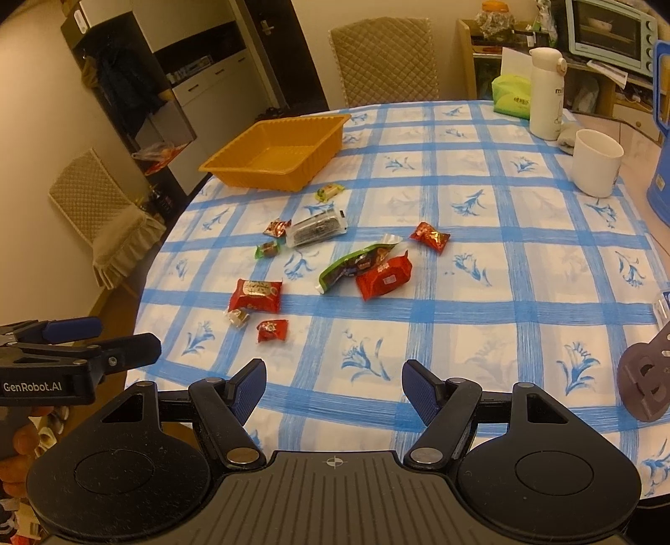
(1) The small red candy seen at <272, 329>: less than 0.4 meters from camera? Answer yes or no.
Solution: yes
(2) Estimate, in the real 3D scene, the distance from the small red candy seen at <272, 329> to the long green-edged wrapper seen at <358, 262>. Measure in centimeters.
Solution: Just about 12.3 centimeters.
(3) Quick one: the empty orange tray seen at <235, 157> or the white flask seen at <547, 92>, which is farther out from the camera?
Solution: Farther: the empty orange tray
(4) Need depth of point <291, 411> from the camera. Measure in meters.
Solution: 0.294 meters or so.
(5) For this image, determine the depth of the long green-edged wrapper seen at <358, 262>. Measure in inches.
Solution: Its depth is about 14.1 inches.
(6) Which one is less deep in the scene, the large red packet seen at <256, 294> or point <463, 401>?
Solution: The closer one is point <463, 401>.
